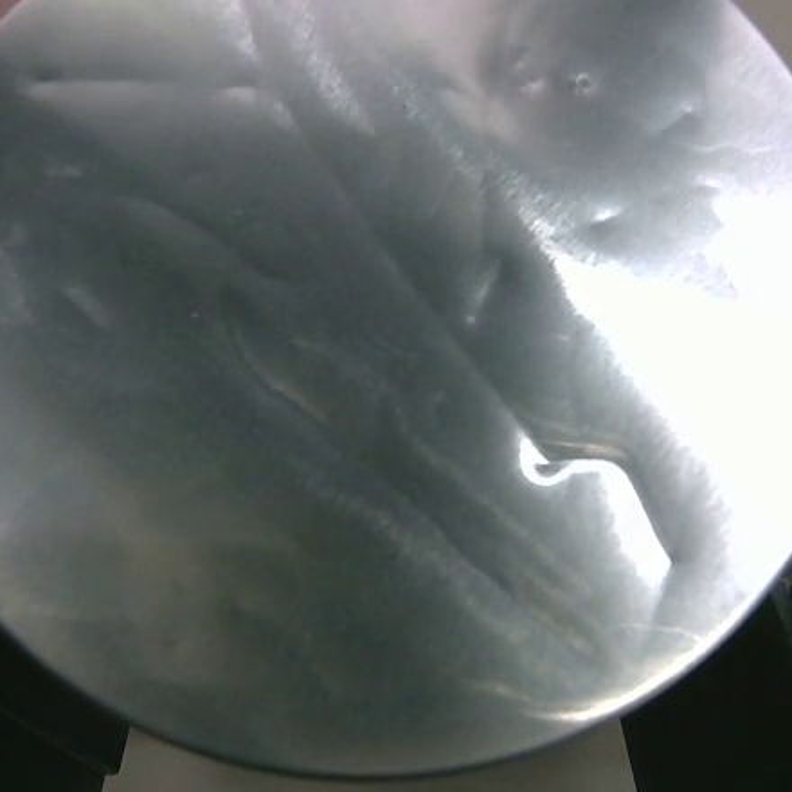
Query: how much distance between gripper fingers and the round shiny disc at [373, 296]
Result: approx. 93 mm
